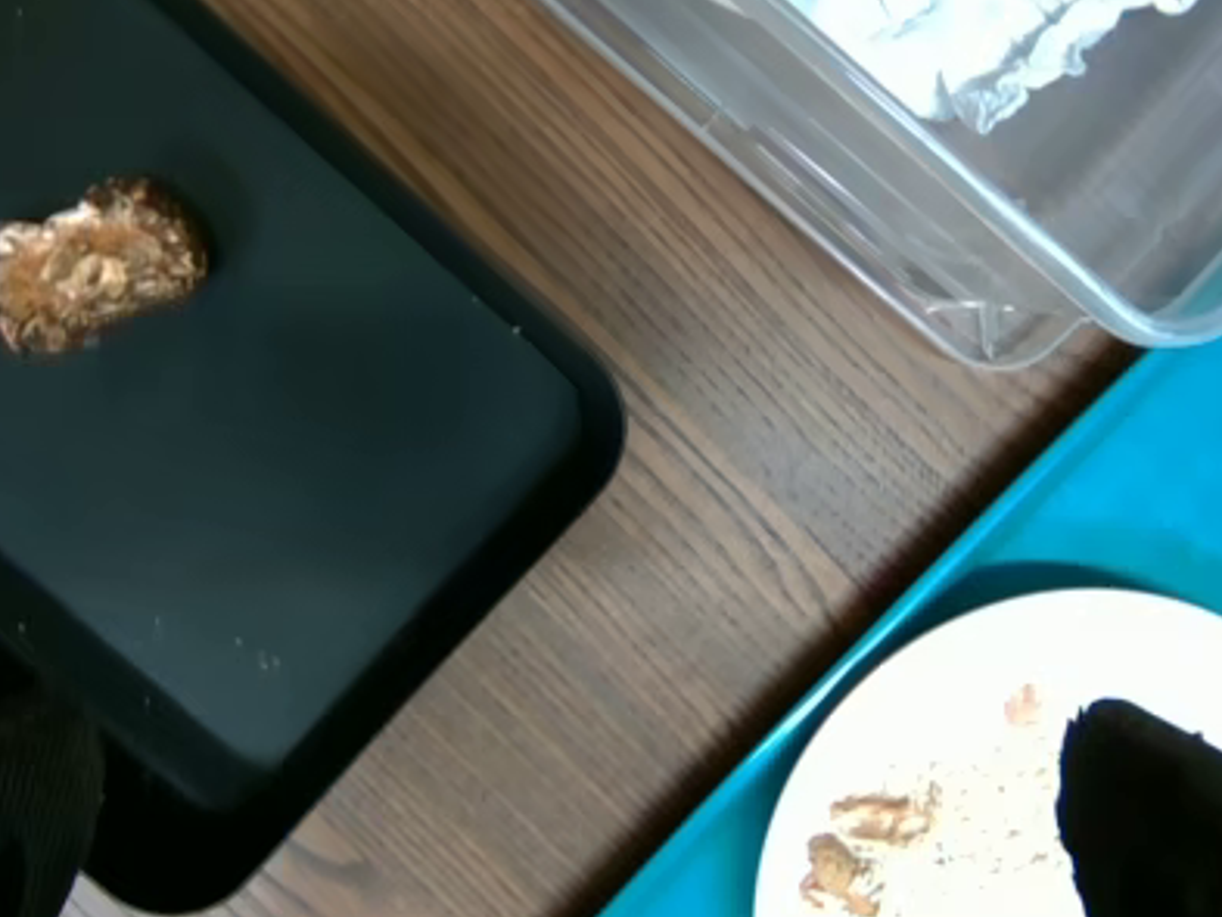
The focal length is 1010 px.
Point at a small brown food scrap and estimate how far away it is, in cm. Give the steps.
Position in the image: (66, 275)
Endpoints: (59, 215), (103, 328)
Size in the image = sqrt((103 - 59)**2 + (328 - 215)**2) = 121 px
Real size ~ 3.1 cm
Depth = focal length * real size / size in the image = 1010 * 3.1 / 121 = 25.9 cm
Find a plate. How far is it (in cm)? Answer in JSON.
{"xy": [931, 753], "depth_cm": 29.7}
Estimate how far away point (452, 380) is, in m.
0.295
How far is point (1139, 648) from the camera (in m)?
0.295
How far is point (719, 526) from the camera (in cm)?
30.2
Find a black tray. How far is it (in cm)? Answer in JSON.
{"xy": [203, 520], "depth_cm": 29.4}
